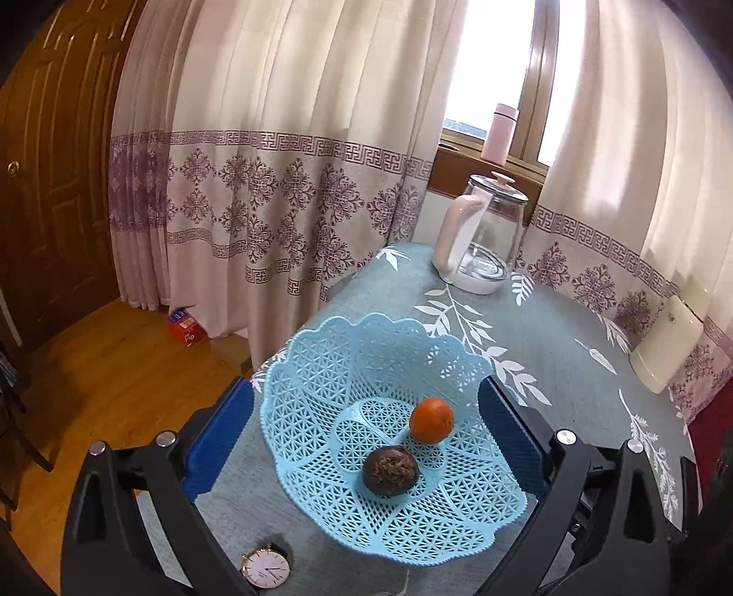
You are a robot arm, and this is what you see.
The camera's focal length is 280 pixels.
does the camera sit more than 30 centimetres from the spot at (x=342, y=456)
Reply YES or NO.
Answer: NO.
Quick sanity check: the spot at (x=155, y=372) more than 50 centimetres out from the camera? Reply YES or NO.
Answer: YES.
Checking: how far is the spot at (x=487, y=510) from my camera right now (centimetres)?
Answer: About 14.6 centimetres.
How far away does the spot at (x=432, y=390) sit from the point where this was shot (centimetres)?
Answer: About 26.1 centimetres.
